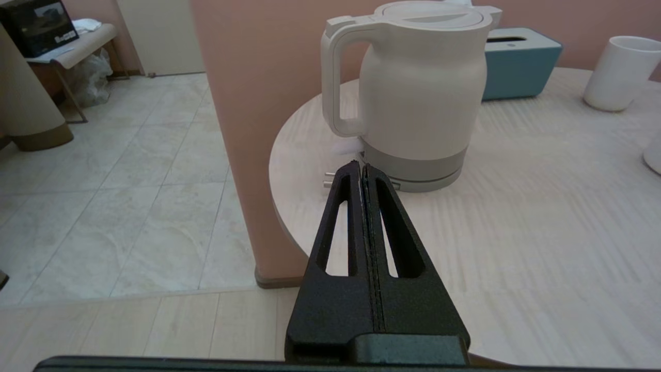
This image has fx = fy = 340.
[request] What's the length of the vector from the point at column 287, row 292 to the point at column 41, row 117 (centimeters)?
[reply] About 173.1 cm.
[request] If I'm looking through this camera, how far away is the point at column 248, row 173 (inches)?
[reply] The point at column 248, row 173 sits about 34.3 in away.
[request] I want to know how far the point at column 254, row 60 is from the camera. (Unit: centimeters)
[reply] About 67.3 cm from the camera.
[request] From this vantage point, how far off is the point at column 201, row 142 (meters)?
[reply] About 1.932 m.
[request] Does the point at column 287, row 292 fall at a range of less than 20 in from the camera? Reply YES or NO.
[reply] NO
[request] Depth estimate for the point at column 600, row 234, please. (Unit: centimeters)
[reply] Roughly 37.7 cm from the viewpoint.
